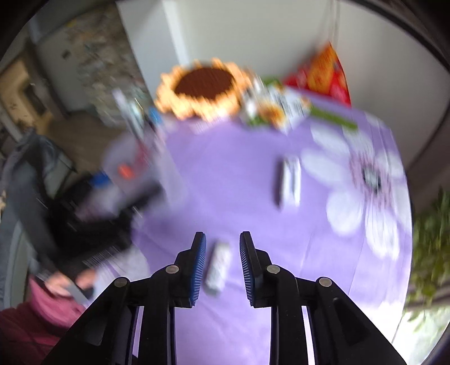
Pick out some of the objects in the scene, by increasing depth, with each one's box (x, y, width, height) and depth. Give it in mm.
small white box: [205, 241, 27, 54]; 181 mm
small white box: [280, 156, 21, 52]; 212 mm
white yellow snack package: [258, 85, 53, 49]; 272 mm
red snack bag: [284, 43, 67, 63]; 320 mm

